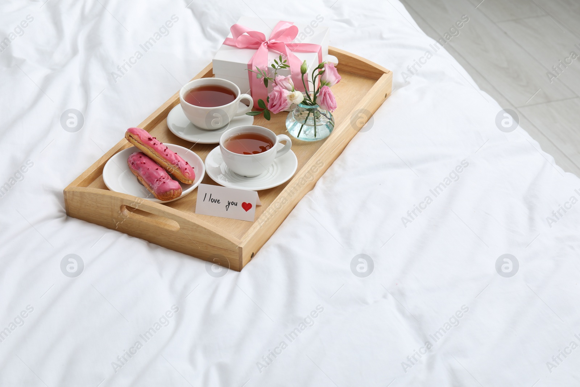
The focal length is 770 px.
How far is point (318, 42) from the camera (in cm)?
130.5
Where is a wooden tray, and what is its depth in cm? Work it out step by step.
Location: (273, 201)
Edges: (74, 217), (389, 94)
Span in the image = √((389 - 74)² + (217 - 94)²) = 338 px
Real span ≈ 48.2 cm
Depth = focal length · real span / span in the image = 770 · 48.2 / 338 = 109.8 cm
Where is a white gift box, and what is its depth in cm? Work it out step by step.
Location: (241, 56)
Edges: (213, 66), (328, 33)
Span in the image = √((328 - 213)² + (66 - 33)²) = 120 px
Real span ≈ 19.9 cm
Depth = focal length · real span / span in the image = 770 · 19.9 / 120 = 127.7 cm
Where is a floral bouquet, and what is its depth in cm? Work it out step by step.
Location: (294, 95)
Edges: (246, 113), (340, 81)
Span in the image = √((340 - 246)² + (113 - 81)²) = 99 px
Real span ≈ 15.5 cm
Depth = focal length · real span / span in the image = 770 · 15.5 / 99 = 120.6 cm
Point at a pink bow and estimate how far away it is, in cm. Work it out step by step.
Location: (273, 44)
Edges: (223, 42), (320, 62)
Span in the image = √((320 - 223)² + (62 - 42)²) = 99 px
Real span ≈ 16.5 cm
Depth = focal length · real span / span in the image = 770 · 16.5 / 99 = 128.3 cm
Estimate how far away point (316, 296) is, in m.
0.996
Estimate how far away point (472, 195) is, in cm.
112.4
